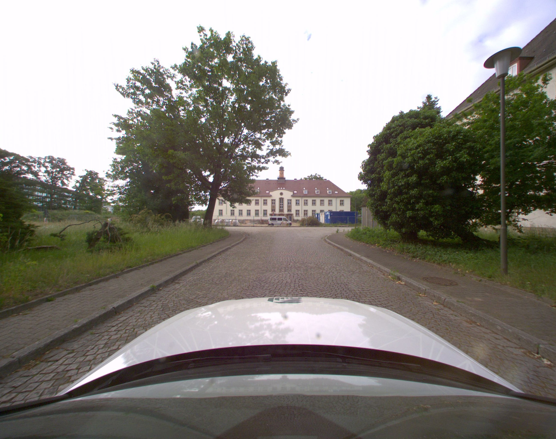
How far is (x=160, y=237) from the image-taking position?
9827mm

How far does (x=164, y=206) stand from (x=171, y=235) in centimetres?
1366

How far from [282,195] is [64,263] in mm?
70556

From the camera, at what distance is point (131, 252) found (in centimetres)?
698

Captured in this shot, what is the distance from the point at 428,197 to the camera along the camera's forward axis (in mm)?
7781

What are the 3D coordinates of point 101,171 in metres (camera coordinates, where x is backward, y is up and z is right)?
(-30.98, 6.88, -26.80)

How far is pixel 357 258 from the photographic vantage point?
338 inches

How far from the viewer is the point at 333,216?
4439 cm

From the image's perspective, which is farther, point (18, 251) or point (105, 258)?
point (18, 251)

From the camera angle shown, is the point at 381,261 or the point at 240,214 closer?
the point at 381,261

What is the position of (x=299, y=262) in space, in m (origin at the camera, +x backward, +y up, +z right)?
(-7.30, -1.52, 0.62)

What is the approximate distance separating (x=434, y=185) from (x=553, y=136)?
9.79ft

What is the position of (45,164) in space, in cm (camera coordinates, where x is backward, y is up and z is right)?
(-7951, 2045, -9045)

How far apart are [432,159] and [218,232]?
46.4ft

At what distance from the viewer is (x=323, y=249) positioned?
10.5 m

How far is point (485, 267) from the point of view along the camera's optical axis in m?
5.37

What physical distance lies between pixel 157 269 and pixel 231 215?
71.0 metres

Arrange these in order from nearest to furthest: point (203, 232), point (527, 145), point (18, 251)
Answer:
point (527, 145), point (18, 251), point (203, 232)

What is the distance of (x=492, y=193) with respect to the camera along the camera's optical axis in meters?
9.10

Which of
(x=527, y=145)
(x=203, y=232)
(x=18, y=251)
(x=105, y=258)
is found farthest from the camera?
(x=203, y=232)

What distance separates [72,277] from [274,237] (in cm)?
1307

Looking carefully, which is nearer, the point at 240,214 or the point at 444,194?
the point at 444,194

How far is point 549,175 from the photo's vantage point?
739cm
